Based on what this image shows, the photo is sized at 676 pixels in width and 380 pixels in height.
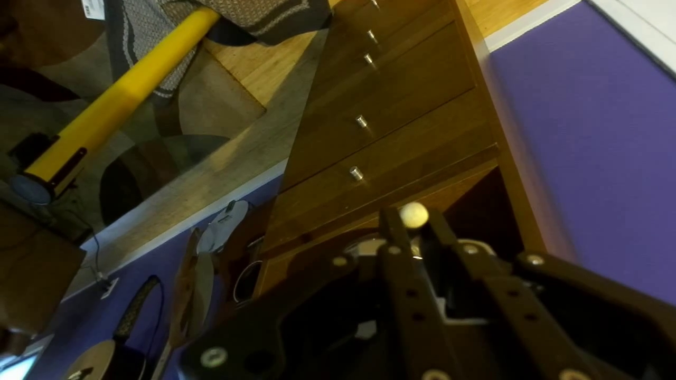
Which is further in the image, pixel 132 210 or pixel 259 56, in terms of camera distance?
pixel 132 210

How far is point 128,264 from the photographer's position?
237.1cm

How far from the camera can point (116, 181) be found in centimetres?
195.3

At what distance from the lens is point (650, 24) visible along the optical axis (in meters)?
0.939

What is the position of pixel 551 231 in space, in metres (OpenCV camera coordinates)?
(0.216, 0.040, 0.397)

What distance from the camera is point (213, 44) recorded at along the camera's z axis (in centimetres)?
150.9

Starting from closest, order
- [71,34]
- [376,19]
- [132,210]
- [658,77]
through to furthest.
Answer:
[658,77] < [376,19] < [71,34] < [132,210]

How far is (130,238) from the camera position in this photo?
2.286 metres

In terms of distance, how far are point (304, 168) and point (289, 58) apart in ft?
3.310

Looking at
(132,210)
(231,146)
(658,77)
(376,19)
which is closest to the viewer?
(658,77)

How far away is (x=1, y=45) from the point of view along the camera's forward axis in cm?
148.3

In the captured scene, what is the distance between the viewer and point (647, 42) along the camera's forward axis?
898mm

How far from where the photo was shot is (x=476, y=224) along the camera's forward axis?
0.461m

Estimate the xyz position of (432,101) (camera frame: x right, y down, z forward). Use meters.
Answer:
(0.126, -0.127, 0.537)

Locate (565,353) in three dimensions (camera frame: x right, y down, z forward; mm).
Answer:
(43, 31, 75)

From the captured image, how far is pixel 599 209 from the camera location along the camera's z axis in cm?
69.4

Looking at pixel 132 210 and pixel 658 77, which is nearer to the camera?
pixel 658 77

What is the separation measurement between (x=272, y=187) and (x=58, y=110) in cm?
96.7

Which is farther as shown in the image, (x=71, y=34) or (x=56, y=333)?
(x=56, y=333)

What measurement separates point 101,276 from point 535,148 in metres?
2.602

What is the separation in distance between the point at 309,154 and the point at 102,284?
2331mm

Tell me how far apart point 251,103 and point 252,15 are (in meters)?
0.425

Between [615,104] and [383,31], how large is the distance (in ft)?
1.721
